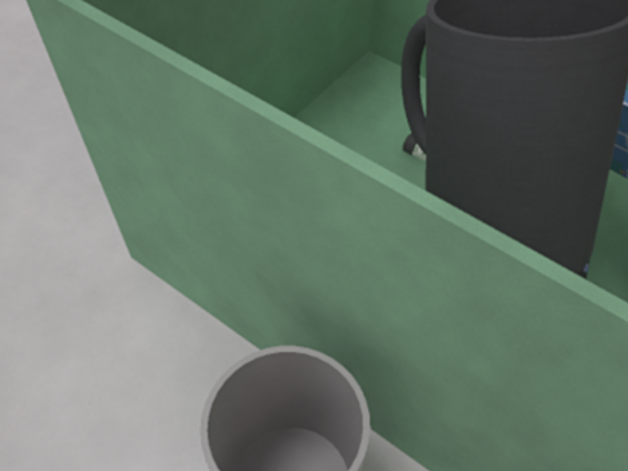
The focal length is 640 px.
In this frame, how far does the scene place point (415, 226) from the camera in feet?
0.728

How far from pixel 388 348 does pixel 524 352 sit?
0.080 meters

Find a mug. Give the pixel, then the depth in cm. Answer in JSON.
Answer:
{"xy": [524, 103], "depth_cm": 23.1}

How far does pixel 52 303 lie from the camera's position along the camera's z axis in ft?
1.444

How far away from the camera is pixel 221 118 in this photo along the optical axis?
0.255m

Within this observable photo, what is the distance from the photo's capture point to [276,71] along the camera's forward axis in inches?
19.04

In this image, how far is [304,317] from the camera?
33.8cm

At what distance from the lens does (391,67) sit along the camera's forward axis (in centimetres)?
58.2

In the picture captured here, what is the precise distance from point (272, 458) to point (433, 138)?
0.707 feet

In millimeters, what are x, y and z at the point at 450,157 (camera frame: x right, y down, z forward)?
(56, -32, 263)

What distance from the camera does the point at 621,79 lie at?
0.237 meters

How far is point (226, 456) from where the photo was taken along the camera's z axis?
1.119 feet

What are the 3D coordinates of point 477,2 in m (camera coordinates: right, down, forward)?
(0.072, -0.103, 0.281)
